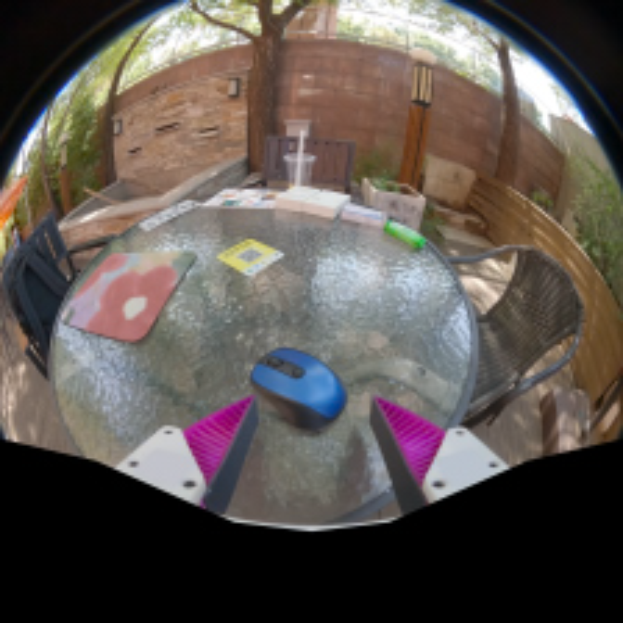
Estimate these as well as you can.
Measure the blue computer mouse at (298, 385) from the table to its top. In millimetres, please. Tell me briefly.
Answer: Its top is 32 mm up.
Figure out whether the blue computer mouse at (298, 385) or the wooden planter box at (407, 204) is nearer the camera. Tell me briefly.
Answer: I'd say the blue computer mouse.
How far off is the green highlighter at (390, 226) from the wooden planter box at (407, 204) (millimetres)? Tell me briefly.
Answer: ~1352 mm
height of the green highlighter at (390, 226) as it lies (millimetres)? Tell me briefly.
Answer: Its top is 23 mm up.
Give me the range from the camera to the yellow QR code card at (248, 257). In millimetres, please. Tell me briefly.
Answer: Roughly 388 mm from the viewpoint.
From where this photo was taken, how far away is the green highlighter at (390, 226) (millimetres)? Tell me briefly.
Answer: Roughly 478 mm from the viewpoint.
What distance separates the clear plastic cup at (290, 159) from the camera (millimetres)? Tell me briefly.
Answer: About 561 mm from the camera.
